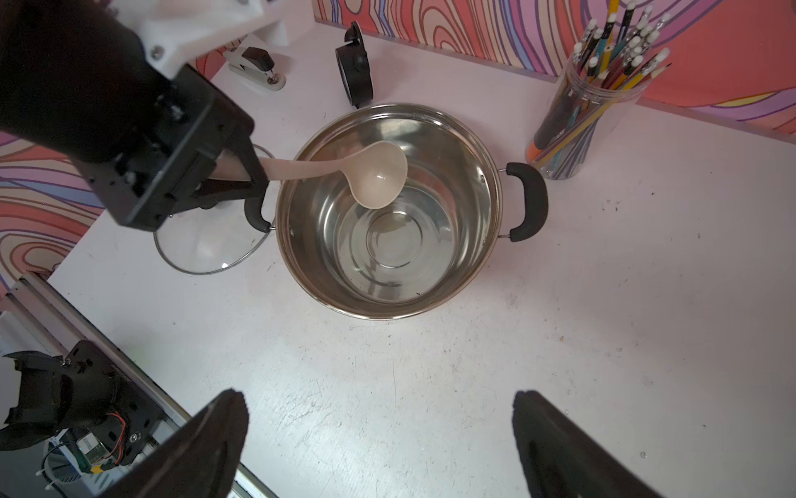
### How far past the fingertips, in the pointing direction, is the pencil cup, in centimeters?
29.2

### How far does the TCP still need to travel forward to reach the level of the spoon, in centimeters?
34.4

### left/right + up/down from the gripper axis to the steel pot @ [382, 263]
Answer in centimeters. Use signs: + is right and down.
-0.6, 12.3

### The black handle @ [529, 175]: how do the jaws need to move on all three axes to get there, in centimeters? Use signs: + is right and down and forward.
15.4, -2.0, 24.0

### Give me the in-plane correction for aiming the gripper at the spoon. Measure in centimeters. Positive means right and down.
-1.8, -0.5

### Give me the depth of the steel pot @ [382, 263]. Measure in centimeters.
42.9

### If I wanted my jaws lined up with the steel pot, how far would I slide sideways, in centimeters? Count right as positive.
-0.6

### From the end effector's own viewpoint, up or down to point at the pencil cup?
up

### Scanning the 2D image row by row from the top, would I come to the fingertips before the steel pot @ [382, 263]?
no

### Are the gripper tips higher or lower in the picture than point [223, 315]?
lower

